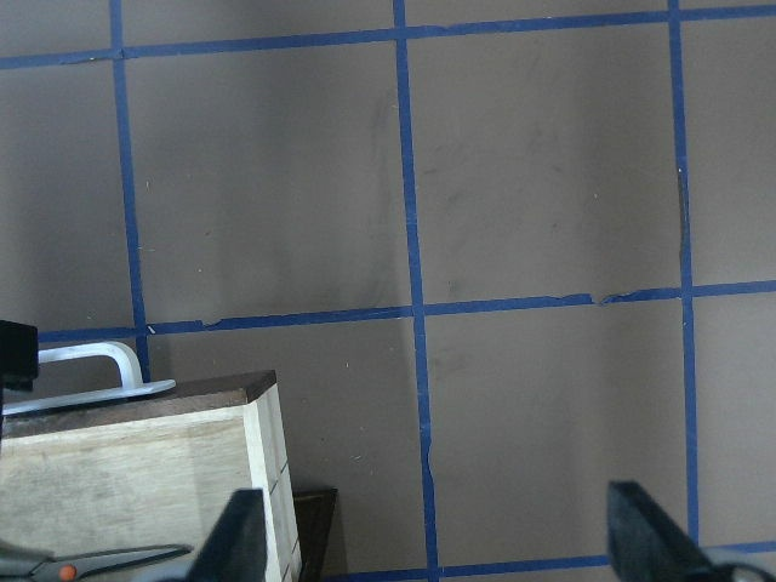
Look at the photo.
how far do the fingers have to go forward to get to the scissors at pixel [20, 564] 198 millimetres
how far is the scissors at pixel [20, 564] off the gripper centerline, left or right? 263 millimetres left
How should the TCP move vertically in its camera image, up or down, to point straight at the scissors at pixel [20, 564]? down
